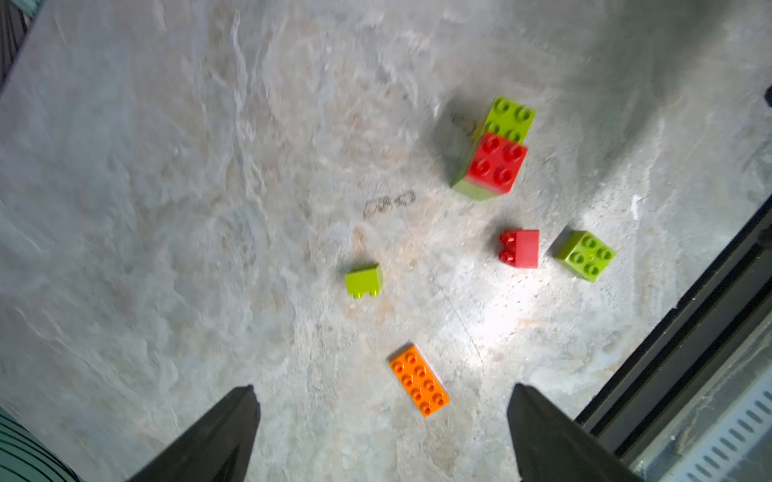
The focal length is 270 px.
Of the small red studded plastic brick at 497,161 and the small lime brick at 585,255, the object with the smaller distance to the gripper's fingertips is the small red studded plastic brick.
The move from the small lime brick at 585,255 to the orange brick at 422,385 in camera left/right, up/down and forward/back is 6 inches left, 5 inches down and 1 inch forward.
